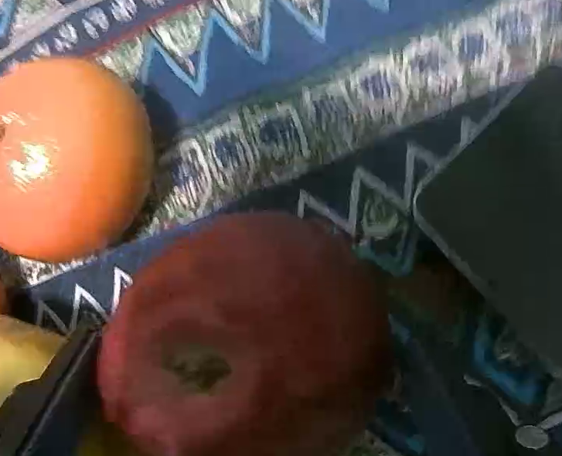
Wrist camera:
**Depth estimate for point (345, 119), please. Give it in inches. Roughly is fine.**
6 in

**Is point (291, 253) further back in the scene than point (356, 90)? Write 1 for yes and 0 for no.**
0

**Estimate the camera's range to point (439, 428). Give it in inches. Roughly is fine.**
3 in

